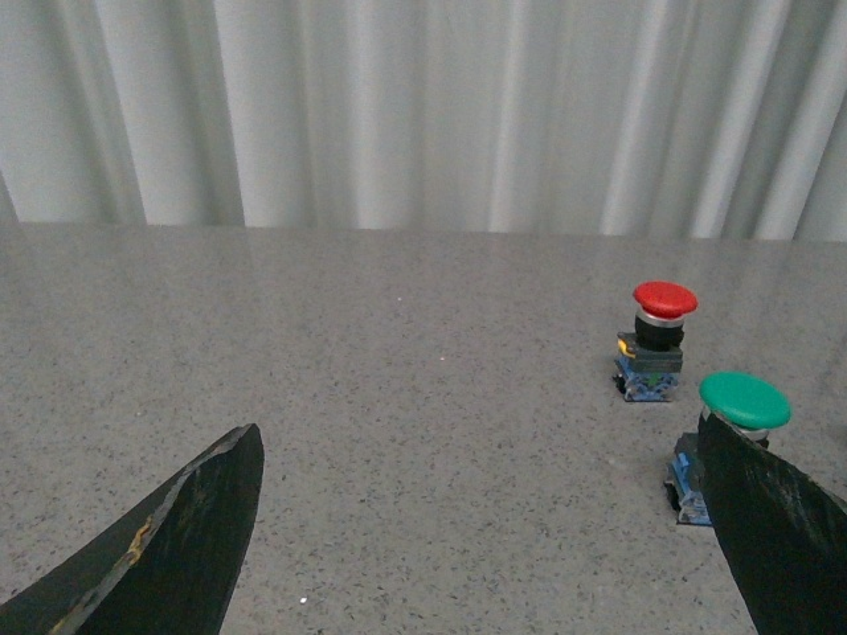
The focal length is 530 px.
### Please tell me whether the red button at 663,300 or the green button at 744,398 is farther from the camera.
Between the green button at 744,398 and the red button at 663,300, the one that lies farther from the camera is the red button.

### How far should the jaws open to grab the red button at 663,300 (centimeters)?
Width-wise, the red button at 663,300 comes in at 3.8 centimeters.

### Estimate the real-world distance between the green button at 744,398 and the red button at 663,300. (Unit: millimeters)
The vector from the green button at 744,398 to the red button at 663,300 has a length of 94 millimeters.

